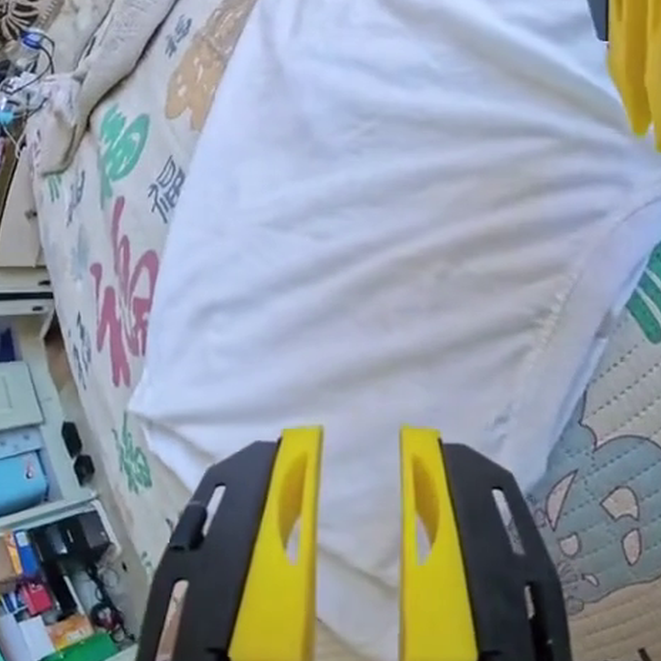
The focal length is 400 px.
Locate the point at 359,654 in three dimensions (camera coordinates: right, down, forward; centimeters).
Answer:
(2.2, 27.3, 26.5)

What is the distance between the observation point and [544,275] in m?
0.20

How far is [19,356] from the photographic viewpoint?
2031mm

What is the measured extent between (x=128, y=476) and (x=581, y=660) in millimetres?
576

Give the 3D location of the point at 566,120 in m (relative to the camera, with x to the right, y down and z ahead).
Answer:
(0.127, -0.125, 0.187)

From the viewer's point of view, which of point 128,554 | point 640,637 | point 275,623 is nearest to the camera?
point 275,623

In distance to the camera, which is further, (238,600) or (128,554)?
(128,554)

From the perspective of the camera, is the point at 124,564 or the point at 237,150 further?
the point at 124,564

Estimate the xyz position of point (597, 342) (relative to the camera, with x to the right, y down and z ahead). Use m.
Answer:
(0.143, 0.001, 0.187)

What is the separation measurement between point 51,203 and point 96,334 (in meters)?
0.41

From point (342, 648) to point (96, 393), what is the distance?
517 millimetres

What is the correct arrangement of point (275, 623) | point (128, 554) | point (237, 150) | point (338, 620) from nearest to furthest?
point (275, 623)
point (338, 620)
point (237, 150)
point (128, 554)

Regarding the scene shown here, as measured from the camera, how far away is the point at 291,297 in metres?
0.30

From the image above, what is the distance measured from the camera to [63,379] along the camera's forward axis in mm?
1581

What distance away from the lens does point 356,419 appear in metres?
0.27

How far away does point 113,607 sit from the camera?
5.862ft

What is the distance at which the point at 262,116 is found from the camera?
1.084 ft

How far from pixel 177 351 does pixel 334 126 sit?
25.9 centimetres

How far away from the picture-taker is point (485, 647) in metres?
0.05

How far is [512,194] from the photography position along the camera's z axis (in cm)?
20.7

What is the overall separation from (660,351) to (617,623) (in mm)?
169

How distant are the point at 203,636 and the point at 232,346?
0.30 metres
